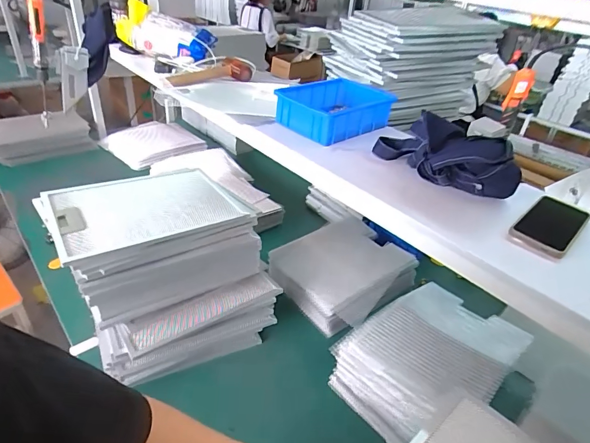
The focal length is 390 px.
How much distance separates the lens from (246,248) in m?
0.84

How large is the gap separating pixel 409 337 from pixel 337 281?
24.7 centimetres

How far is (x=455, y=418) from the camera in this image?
503 mm

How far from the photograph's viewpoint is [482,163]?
615 millimetres

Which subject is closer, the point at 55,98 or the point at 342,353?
the point at 342,353

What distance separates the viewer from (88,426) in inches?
13.23

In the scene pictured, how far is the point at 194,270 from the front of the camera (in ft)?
2.61

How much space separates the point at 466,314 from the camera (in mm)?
907

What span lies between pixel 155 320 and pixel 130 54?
3.172ft

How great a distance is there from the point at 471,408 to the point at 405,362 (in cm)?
26.9

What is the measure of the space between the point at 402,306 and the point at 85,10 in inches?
61.06

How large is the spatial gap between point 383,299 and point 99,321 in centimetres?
67.2

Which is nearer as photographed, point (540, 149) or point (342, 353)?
point (342, 353)

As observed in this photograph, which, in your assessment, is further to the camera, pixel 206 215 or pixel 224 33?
pixel 224 33

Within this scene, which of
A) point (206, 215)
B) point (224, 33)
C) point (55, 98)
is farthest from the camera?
point (224, 33)

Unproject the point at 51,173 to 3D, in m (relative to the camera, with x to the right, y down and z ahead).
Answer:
(-0.960, -0.190, 1.545)

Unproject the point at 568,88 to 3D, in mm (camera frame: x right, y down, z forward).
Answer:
(1541, -751, 2208)

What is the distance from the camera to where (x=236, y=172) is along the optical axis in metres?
1.49

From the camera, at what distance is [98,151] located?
165.5 centimetres

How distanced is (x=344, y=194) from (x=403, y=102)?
48.1 cm

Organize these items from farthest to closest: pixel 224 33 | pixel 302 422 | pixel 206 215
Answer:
pixel 224 33 > pixel 302 422 > pixel 206 215

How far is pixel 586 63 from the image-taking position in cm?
207.7

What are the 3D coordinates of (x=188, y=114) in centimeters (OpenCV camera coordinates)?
(-54.4, -54.7, 200.4)
